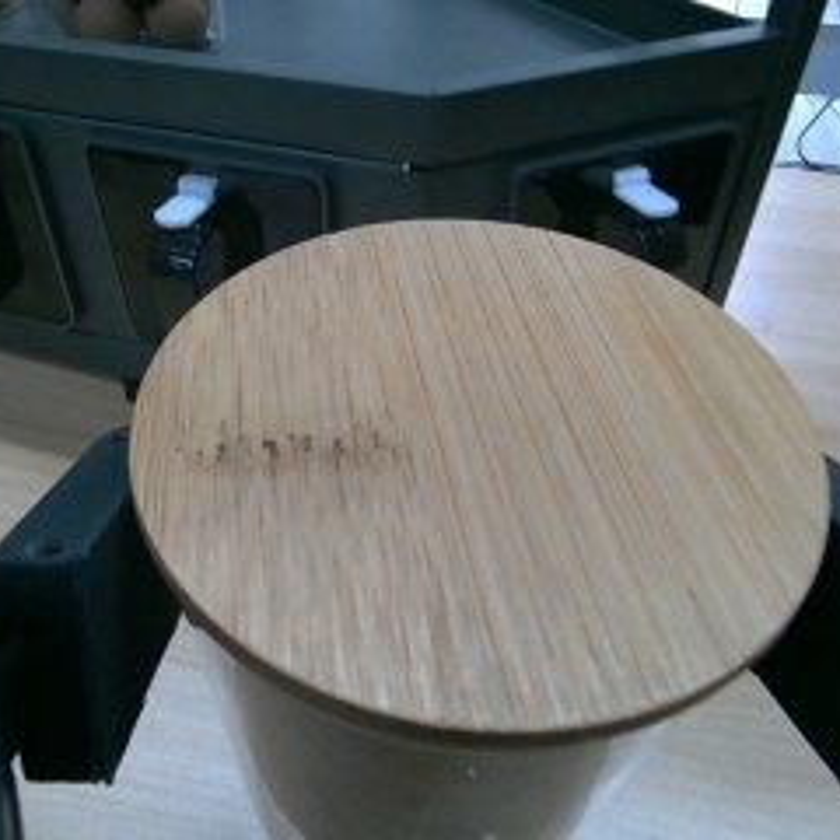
Query: is the round bamboo lid thinner than 30 mm across
Answer yes or no.
Result: no
Query: What's the distance to the round bamboo lid from the camera position? Roughly is fine.
Result: approximately 71 mm
